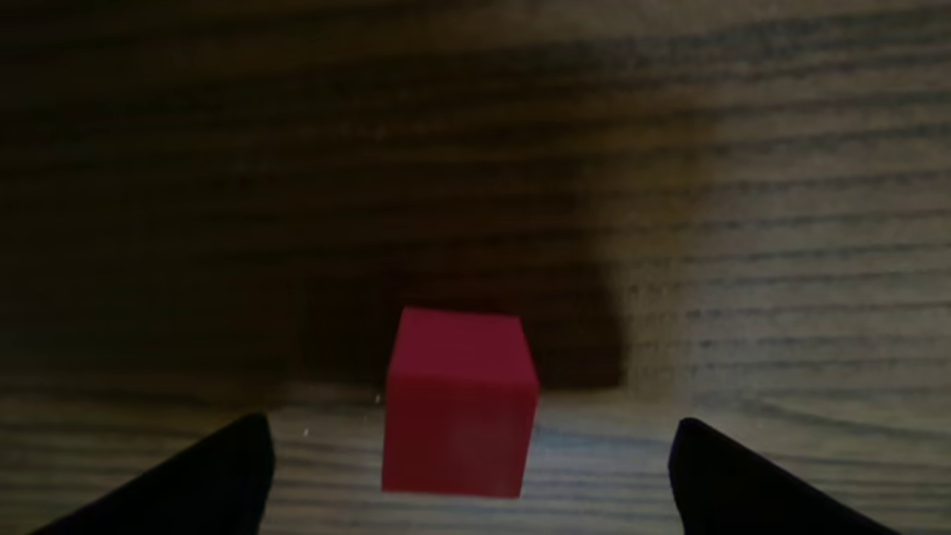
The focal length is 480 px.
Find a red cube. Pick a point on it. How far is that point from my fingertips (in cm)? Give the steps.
Where the fingertips would meet: pixel (466, 447), depth: about 9.6 cm
Red cube: pixel (456, 401), depth: about 7.8 cm
Forward = object depth - fingertip depth = 7.8 - 9.6 = -1.8 cm
Right of the fingertips: about -0.2 cm
Down from the fingertips: about -1.4 cm
Total distance = sqrt(forward^2 + right^2 + down^2) = sqrt((-1.8)^2 + (-0.2)^2 + (-1.4)^2) = 2.3 cm
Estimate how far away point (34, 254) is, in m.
0.10
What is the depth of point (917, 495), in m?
0.13
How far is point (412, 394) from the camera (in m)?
0.08
